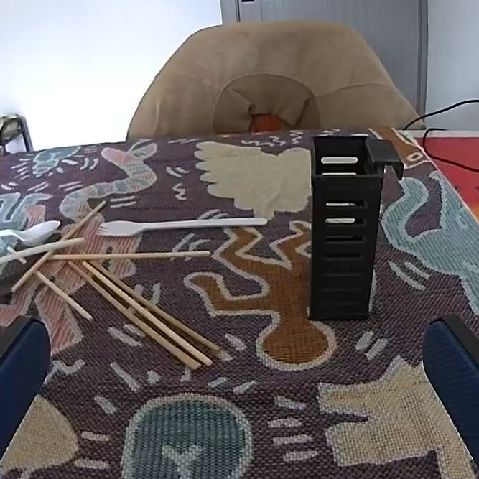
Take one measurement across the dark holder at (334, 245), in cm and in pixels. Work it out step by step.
True size ≈ 14.0 cm
Edges: (353, 320), (358, 135)
Apparent size = √((358 - 353)² + (320 - 135)²) = 185 px
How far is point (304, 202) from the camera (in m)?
0.49
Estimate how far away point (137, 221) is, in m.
0.48
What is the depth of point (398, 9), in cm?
169.8
